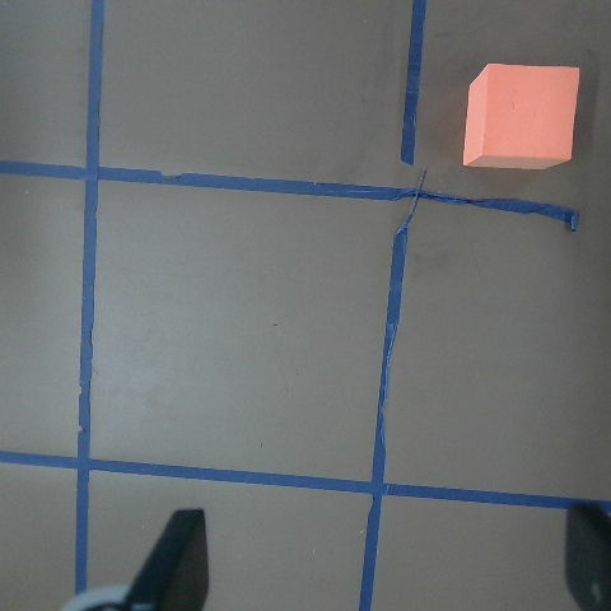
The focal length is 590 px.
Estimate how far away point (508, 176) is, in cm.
45.5
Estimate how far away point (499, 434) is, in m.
0.481
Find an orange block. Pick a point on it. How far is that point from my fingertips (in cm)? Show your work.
Where the fingertips would meet: at (382, 520), depth ≈ 16.0 cm
Orange block: at (521, 108), depth ≈ 39.2 cm
Forward = object depth − fingertip depth = 39.2 − 16.0 = 23.2 cm
Right of the fingertips ≈ 10.9 cm
Down from the fingertips ≈ -19.0 cm
Total distance = √(forward² + right² + down²) = √(23.2² + 10.9² + (-19.0)²) = 31.9 cm
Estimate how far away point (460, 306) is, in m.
0.469
